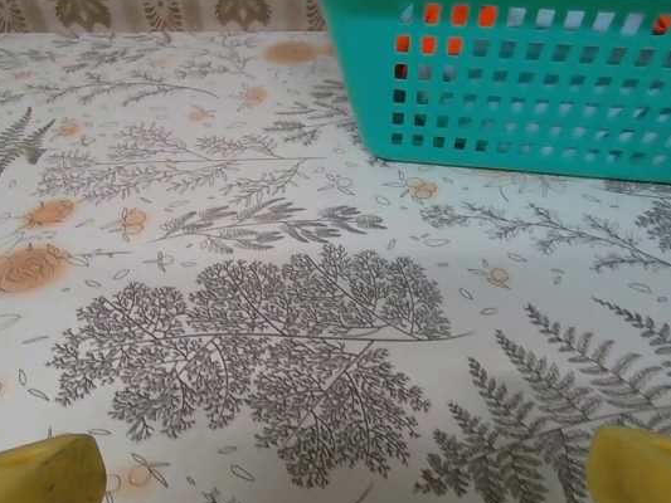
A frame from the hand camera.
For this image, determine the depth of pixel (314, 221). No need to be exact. 24 cm
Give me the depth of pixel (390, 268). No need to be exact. 22 cm
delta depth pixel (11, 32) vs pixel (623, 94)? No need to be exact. 24 cm
